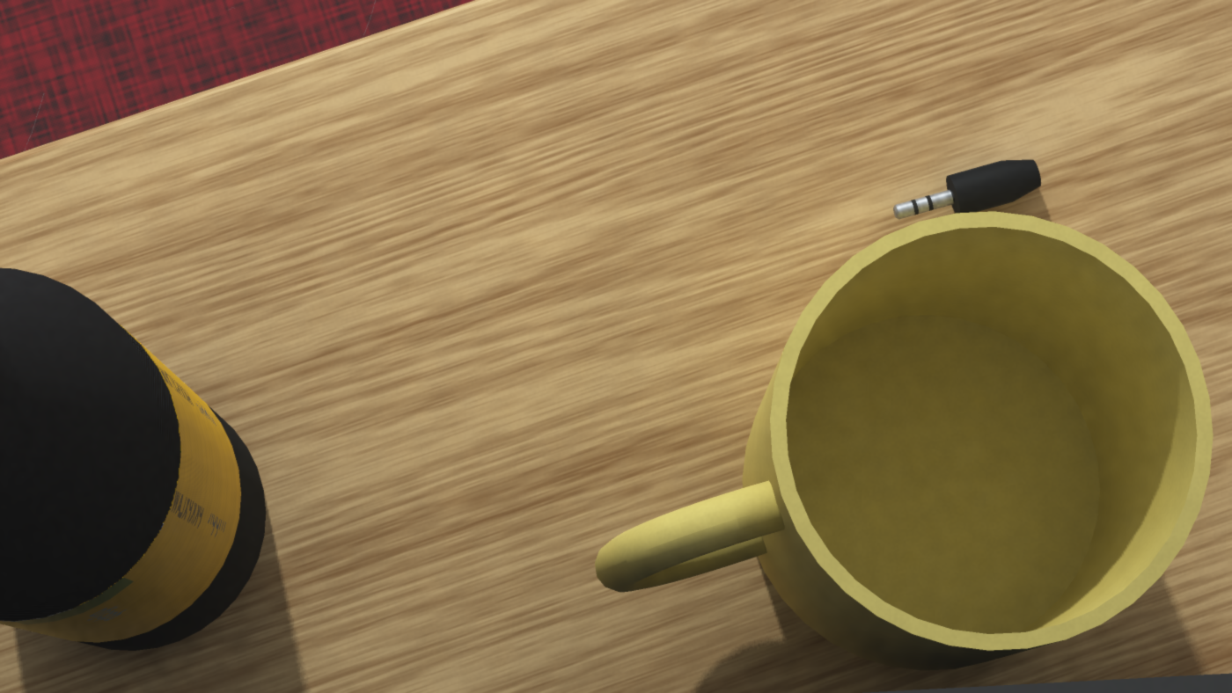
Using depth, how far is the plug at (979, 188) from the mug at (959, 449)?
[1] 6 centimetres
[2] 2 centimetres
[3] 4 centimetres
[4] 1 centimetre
1
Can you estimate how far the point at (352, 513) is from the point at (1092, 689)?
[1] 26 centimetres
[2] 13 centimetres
1
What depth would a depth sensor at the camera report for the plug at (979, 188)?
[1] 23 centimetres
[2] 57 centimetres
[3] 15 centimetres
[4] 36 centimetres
2
